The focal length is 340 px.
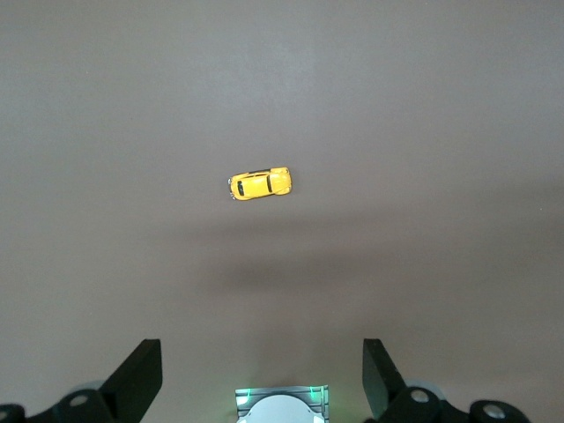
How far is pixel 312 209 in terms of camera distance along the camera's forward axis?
2.058 ft

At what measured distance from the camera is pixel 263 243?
64.2cm

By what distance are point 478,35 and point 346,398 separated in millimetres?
733

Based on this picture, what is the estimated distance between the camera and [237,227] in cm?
63.4

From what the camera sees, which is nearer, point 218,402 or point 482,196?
point 482,196

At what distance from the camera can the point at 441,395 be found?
725 millimetres

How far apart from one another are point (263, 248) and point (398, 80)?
0.38 metres

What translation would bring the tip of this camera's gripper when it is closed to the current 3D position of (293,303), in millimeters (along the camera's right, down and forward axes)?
(28, 111, 507)

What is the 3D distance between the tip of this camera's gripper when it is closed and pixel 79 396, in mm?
81

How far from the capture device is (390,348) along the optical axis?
698mm

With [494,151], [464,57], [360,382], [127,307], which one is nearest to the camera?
[464,57]

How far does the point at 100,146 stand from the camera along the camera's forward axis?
593 millimetres

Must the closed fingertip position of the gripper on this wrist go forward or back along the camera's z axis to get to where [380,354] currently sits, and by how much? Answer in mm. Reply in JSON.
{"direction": "back", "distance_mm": 34}

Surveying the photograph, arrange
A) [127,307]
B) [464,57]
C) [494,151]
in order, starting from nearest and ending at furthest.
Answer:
1. [464,57]
2. [494,151]
3. [127,307]

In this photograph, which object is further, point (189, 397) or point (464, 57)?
point (189, 397)

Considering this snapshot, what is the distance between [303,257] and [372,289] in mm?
151

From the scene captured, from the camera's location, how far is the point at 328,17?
54.9 centimetres

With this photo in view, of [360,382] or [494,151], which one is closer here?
[494,151]

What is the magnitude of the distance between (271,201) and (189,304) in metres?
0.26

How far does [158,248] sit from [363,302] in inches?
16.11

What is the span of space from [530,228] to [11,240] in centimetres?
97.6

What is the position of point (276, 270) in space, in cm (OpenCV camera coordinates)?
(-1.6, 10.6, 65.5)

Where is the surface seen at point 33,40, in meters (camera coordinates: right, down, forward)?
(-0.406, -0.283, 0.550)

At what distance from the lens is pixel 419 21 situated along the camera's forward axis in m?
0.55

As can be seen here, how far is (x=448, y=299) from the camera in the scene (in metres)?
0.67

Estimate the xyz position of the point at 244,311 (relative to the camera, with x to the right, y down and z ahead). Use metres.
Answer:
(-0.079, 0.190, 0.673)

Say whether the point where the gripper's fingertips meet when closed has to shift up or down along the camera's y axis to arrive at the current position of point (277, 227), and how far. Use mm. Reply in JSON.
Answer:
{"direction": "up", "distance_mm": 39}
